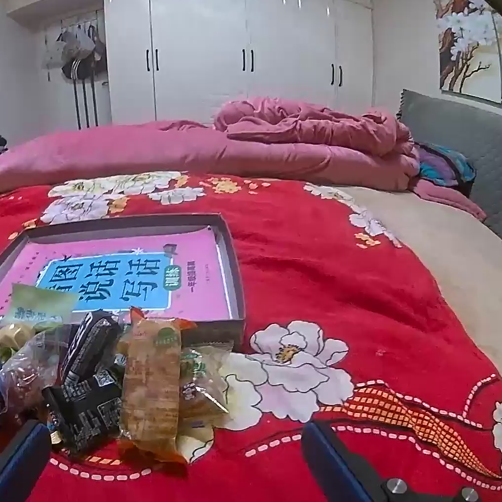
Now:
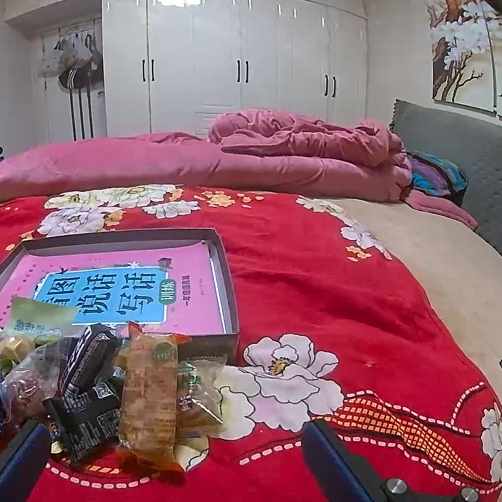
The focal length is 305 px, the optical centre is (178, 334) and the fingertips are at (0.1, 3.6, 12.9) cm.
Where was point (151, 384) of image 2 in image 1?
[153, 372]
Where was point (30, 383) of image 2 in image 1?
[29, 371]
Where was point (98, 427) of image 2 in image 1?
[98, 416]
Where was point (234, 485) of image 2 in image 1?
[239, 478]
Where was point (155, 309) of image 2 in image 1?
[159, 295]
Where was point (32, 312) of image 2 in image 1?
[33, 299]
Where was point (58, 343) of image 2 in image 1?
[58, 330]
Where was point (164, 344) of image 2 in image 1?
[167, 330]
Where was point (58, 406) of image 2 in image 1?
[57, 395]
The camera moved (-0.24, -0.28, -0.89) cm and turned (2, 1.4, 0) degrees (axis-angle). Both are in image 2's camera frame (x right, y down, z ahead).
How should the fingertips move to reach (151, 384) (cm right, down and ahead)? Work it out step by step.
Same point in image 1: (153, 372)
Lens distortion: small
With the camera's turn undone = (153, 372) rotated by (-2, -1.4, 0) degrees = (145, 383)
Parallax in x = 145 − 151 = -6 px, too small to triangulate
Depth by eye ≈ 19.2 cm
Right of the camera = (x − centre x) × depth / focal length = (151 − 178) × 19.2 / 305 = -1.7 cm
Down from the camera = (y − centre y) × depth / focal length = (384 − 334) × 19.2 / 305 = 3.1 cm
Offset = (right, down, depth) − fingertips = (-1.7, 3.1, 19.2) − (0.1, 3.6, 12.9) = (-1.8, -0.5, 6.3) cm
Is that point where the fingertips would close? no
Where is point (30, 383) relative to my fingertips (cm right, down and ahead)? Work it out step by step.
Same point in image 1: (29, 371)
Lens distortion: significant, but it mostly cancels in the depth
With the camera's turn undone = (29, 371) rotated by (-2, -1.4, 0) degrees = (19, 382)
Parallax in x = 19 − 30 = -11 px
Pixels from centre = 19 − 178 = -159 px
Depth = (focal length × move right − pixels from centre × move ahead) / parallax = (305 × (-0.24) − (-159) × (-0.89)) / (-11) = (-73.2 − 141.51) / (-11) = -214.71 / (-11) = 19.5 cm
Right of the camera ≈ -10.4 cm
Down from the camera ≈ 3.4 cm
Offset = (right, down, depth) − fingertips = (-10.4, 3.4, 19.5) − (0.1, 3.6, 12.9) = (-10.5, -0.2, 6.6) cm
Is that point where the fingertips would close? no
